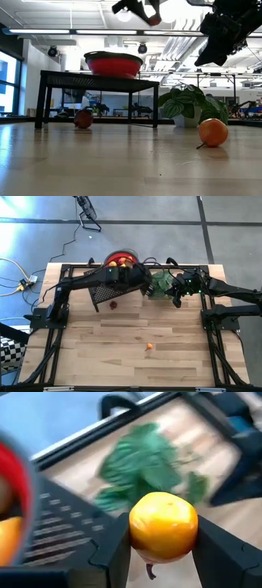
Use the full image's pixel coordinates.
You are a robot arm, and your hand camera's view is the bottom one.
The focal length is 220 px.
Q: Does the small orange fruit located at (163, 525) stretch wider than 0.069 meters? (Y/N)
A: N.
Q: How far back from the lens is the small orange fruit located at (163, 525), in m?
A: 0.083
